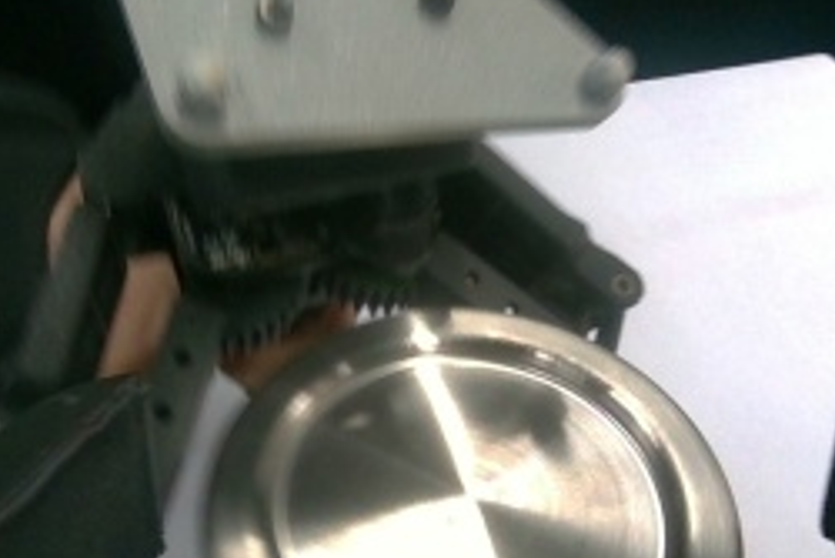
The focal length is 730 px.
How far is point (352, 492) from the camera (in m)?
0.083
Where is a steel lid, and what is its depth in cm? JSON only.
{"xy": [475, 526], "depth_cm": 8.1}
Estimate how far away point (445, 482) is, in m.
0.084
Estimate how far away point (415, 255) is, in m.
0.133
